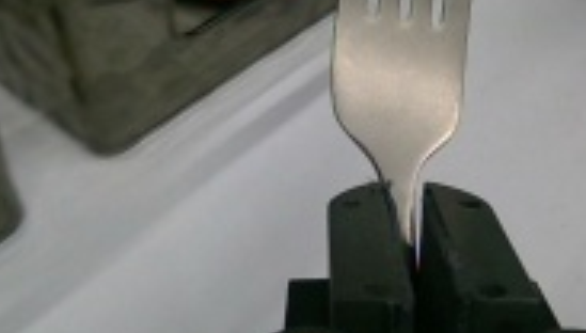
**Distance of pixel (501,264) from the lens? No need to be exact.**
3 in

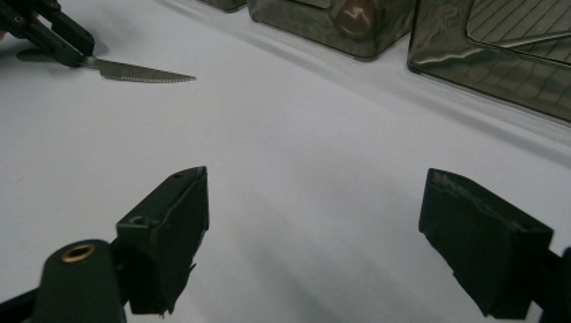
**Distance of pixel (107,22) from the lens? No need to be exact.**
14 in

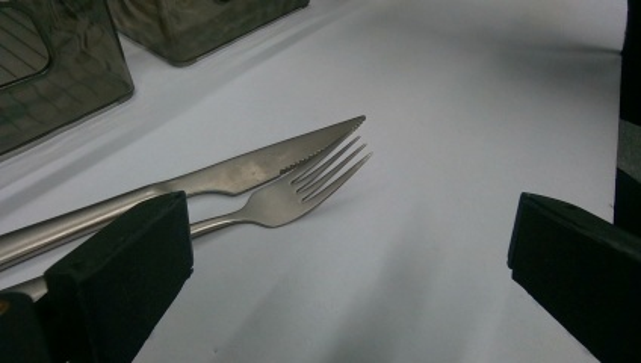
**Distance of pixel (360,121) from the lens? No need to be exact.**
8 in

